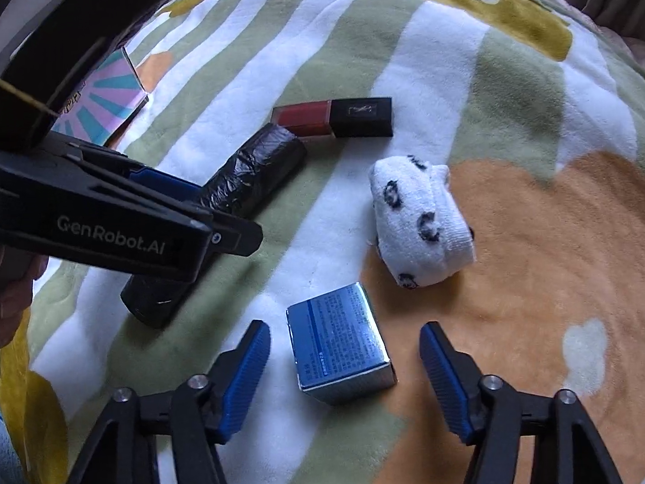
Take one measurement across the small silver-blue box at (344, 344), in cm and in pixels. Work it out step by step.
Real size ≈ 3.3 cm
Edges: (295, 362), (379, 332)
Size in pixels = sqrt((379 - 295)^2 + (362 - 332)^2) = 89 px
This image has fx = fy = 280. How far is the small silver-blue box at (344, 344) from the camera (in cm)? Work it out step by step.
Depth = focal length * real size / size in pixels = 280 * 3.3 / 89 = 10.4 cm
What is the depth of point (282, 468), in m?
0.104
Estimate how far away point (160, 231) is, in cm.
7.1
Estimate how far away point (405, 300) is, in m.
0.136
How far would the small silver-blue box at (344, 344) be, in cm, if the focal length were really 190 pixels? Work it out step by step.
Depth = focal length * real size / size in pixels = 190 * 3.3 / 89 = 7.0 cm
